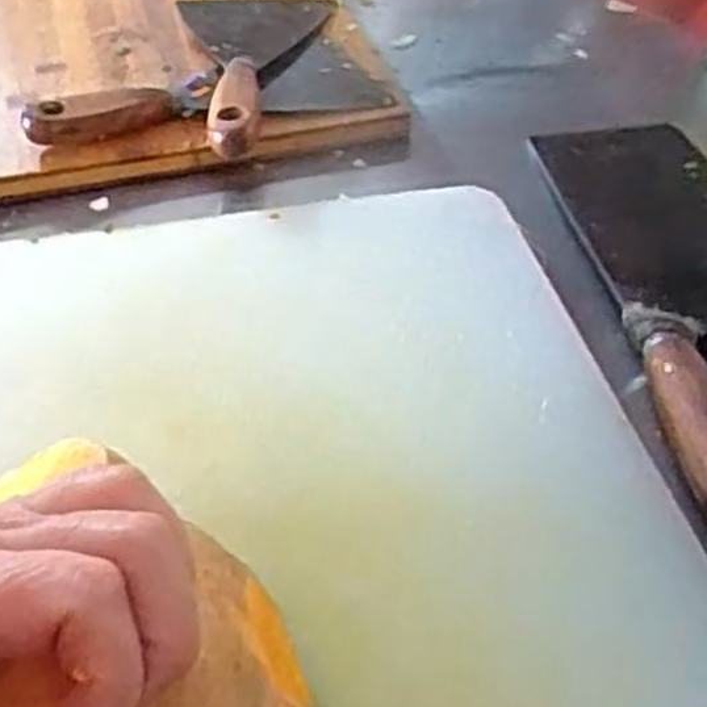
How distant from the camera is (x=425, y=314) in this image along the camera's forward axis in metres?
0.479

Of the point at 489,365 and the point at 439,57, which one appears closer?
the point at 489,365

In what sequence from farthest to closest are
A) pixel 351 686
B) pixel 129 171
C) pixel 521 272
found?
pixel 129 171, pixel 521 272, pixel 351 686

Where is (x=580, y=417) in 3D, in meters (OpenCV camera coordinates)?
(0.097, 0.027, 0.432)

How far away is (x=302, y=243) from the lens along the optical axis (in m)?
0.514

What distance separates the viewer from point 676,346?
0.453 meters

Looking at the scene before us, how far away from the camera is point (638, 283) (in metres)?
0.503

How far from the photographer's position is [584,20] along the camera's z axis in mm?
727

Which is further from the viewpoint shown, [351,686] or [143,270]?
[143,270]

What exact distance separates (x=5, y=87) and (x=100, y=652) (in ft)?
1.569

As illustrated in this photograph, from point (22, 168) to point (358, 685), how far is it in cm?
35.8

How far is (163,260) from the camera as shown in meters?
0.500

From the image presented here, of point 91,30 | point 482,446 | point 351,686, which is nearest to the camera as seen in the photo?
point 351,686

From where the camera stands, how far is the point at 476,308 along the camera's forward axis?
0.480m

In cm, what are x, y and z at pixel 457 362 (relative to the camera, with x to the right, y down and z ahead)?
(4.7, 0.4, 45.6)

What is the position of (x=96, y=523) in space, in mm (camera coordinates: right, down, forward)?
(-64, 42, 250)

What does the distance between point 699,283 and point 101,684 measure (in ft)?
1.214

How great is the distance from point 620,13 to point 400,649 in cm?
54.8

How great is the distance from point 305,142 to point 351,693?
0.348 m

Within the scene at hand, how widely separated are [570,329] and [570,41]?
12.33 inches

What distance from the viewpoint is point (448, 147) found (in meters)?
0.610

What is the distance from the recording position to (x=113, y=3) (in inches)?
27.36

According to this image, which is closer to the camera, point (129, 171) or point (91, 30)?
point (129, 171)
